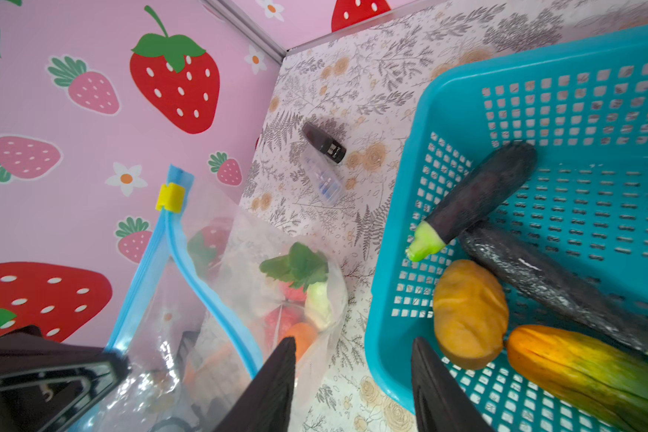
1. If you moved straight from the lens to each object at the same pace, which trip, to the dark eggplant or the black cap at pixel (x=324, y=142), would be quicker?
the dark eggplant
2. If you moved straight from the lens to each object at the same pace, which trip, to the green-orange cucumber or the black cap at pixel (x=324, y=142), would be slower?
the black cap
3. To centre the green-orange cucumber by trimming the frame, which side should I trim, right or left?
left
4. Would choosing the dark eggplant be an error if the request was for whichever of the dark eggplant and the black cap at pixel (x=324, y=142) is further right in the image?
no
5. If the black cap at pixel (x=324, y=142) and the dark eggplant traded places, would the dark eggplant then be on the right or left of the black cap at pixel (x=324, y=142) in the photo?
left
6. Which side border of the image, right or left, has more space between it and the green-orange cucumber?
left
